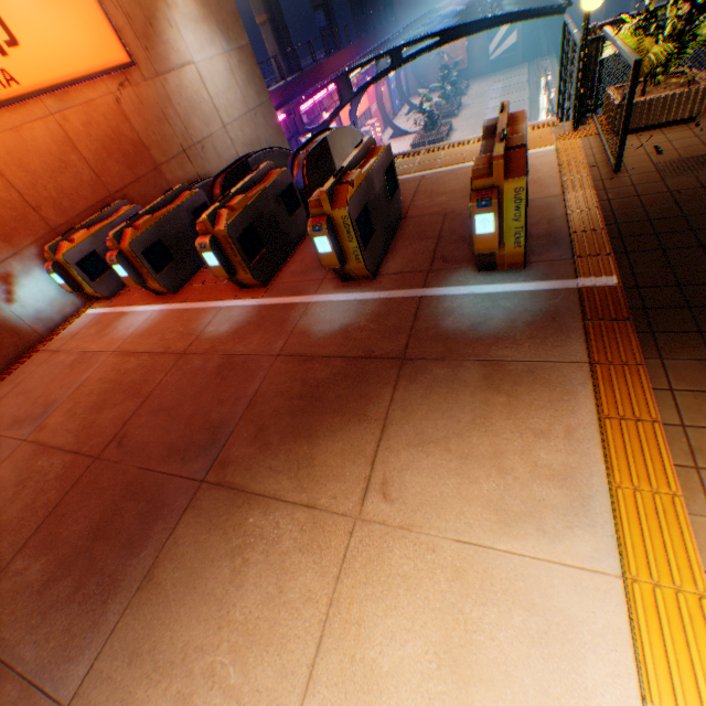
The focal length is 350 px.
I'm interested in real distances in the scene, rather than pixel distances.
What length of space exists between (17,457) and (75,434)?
0.76 m

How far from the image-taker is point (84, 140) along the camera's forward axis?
696cm

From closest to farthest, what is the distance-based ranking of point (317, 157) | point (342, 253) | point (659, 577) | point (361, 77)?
point (659, 577) → point (342, 253) → point (317, 157) → point (361, 77)

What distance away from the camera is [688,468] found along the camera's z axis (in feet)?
6.89

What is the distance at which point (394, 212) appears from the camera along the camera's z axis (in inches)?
206

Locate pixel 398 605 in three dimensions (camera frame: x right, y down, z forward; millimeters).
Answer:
(265, 1462, 2047)

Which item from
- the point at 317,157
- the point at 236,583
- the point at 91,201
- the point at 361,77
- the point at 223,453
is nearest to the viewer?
the point at 236,583

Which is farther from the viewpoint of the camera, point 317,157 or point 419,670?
point 317,157

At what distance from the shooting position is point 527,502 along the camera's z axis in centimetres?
222

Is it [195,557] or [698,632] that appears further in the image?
[195,557]

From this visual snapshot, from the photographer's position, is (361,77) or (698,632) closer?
(698,632)

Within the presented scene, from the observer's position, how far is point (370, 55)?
20828 mm

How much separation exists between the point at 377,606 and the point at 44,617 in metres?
2.57

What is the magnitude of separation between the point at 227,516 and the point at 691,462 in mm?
3149

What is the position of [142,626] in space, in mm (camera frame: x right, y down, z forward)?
(-1422, 1847, 2389)

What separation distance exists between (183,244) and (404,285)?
4.22 metres

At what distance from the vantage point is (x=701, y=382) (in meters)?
2.43

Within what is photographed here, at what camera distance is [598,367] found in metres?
2.72

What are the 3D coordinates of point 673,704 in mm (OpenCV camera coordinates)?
(1368, 1500, 1507)

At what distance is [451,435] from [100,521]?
3.14 metres

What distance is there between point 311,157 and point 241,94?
687cm

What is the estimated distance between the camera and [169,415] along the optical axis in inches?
153

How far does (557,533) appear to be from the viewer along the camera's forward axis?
2.06 m
